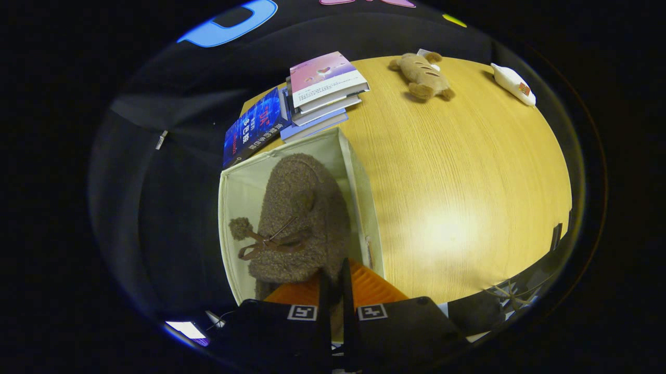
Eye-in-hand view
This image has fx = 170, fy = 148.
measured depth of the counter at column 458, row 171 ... 0.265 m
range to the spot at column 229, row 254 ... 0.191 m
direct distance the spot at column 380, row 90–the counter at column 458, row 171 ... 0.306 m
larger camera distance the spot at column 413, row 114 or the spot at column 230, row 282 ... the spot at column 413, row 114
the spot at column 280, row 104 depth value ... 0.348 m
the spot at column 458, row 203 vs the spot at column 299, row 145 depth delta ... 0.066 m
